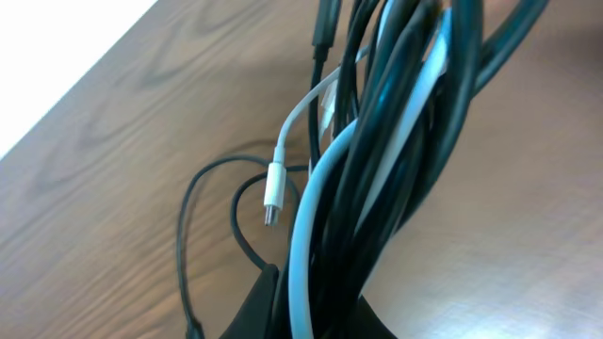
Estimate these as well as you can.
The spot at pixel x=26, y=113 or the spot at pixel x=553, y=92: which one is farther away from the camera?
=> the spot at pixel x=26, y=113
What distance is there between the spot at pixel x=486, y=265 and the spot at pixel x=553, y=92, in centimetres?
=> 14.4 cm
How far is the spot at pixel x=413, y=261 from me, looking through this camera, in centimetres?
=> 23.4 cm
